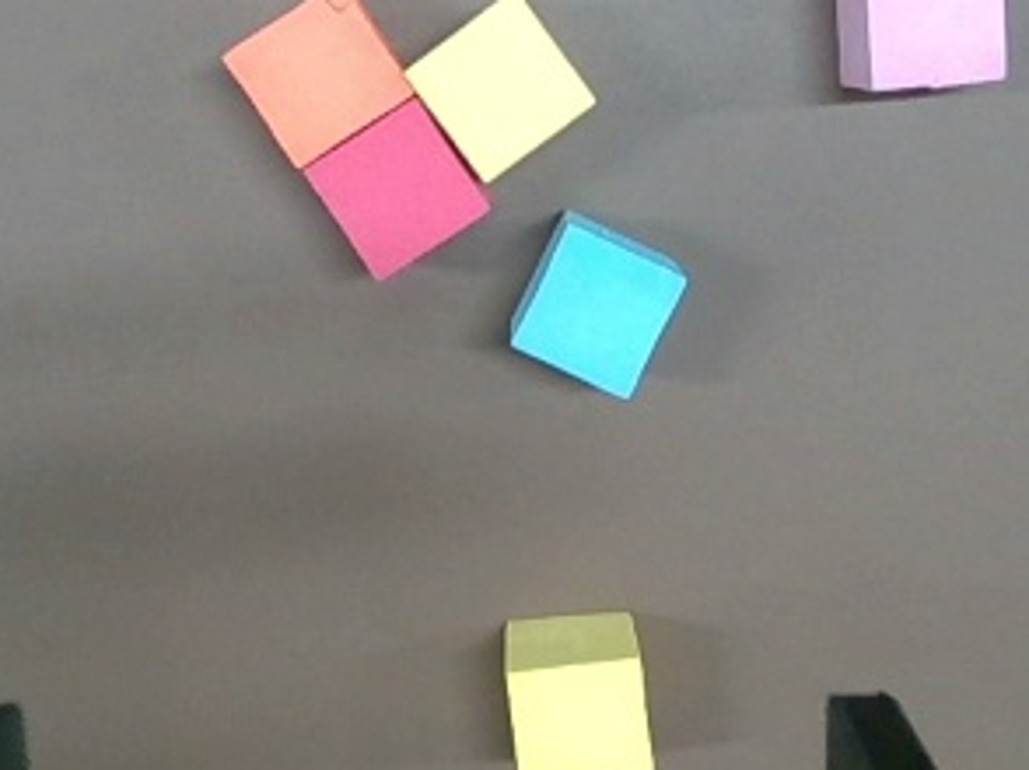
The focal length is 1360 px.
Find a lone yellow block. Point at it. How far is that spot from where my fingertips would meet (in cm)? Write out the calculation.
Where the fingertips would meet: at (430, 722), depth ≈ 16.4 cm
Lone yellow block: at (579, 701), depth ≈ 63.0 cm
Ahead = object depth - fingertip depth = 63.0 - 16.4 = 46.6 cm
Right of the fingertips ≈ 3.9 cm
Down from the fingertips ≈ 16.0 cm
Total distance = sqrt(ahead^2 + right^2 + down^2) = sqrt(46.6^2 + 3.9^2 + 16.0^2) = 49.4 cm
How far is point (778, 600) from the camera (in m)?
0.680
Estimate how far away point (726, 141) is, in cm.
65.2
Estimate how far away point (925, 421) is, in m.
0.668
